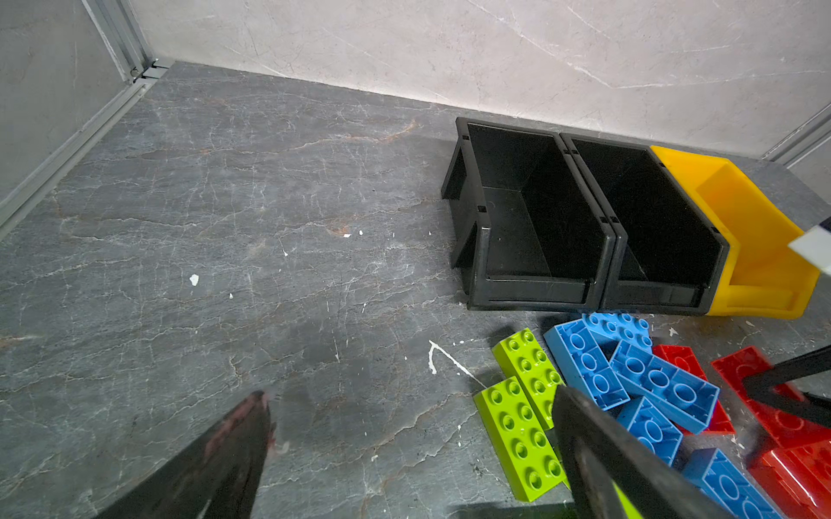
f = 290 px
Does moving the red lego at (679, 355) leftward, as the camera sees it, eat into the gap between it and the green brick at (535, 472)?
yes
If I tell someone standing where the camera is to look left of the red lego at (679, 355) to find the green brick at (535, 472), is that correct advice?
yes
